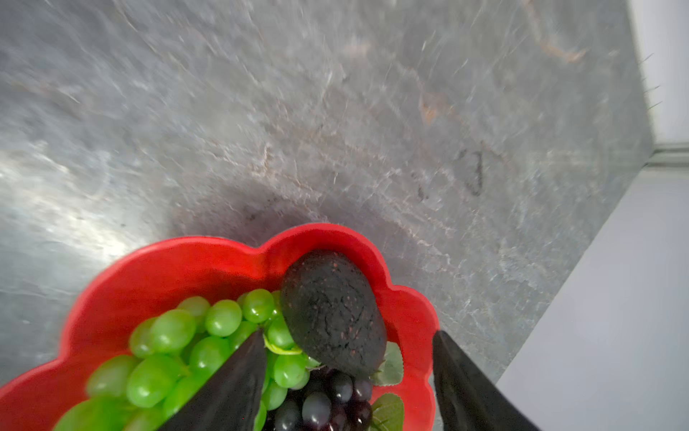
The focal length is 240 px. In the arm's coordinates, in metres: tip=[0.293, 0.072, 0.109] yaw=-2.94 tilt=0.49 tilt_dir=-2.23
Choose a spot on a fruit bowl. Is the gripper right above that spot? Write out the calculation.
Fruit bowl: pixel (216, 268)
Going straight down, the gripper lands at: (321, 307)
Error right in the image ≈ -0.051 m
Error up in the image ≈ 0.010 m
Image right, in the arm's axes = (cos(yaw), sin(yaw)) = (cos(-2.94), sin(-2.94)) = (-0.980, -0.200)
Image up, in the arm's axes = (-sin(yaw), cos(yaw)) = (0.200, -0.980)
Move = error right × image right + error up × image up = -0.051 × (-0.980, -0.200) + 0.010 × (0.200, -0.980) = (0.052, 0.000) m
New position = tip + move = (0.293, 0.072) + (0.052, 0.000) = (0.345, 0.072) m
Distance to move = √(0.052² + 0.000²) = 0.052 m
Lined up (within 0.02 m)? 0.052 ≥ 0.02, so no
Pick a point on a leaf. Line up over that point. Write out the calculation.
Leaf: pixel (388, 376)
Going straight down, the gripper lands at: (321, 307)
Error right in the image ≈ 0.066 m
Error up in the image ≈ -0.092 m
Image right, in the arm's axes = (cos(yaw), sin(yaw)) = (cos(-2.94), sin(-2.94)) = (-0.980, -0.200)
Image up, in the arm's axes = (-sin(yaw), cos(yaw)) = (0.200, -0.980)
Move = error right × image right + error up × image up = 0.066 × (-0.980, -0.200) + (-0.092) × (0.200, -0.980) = (-0.083, 0.077) m
New position = tip + move = (0.293, 0.072) + (-0.083, 0.077) = (0.210, 0.149) m
Distance to move = √((-0.083)² + 0.077²) = 0.113 m
Lined up already (within 0.02 m)? 0.113 ≥ 0.02, so no
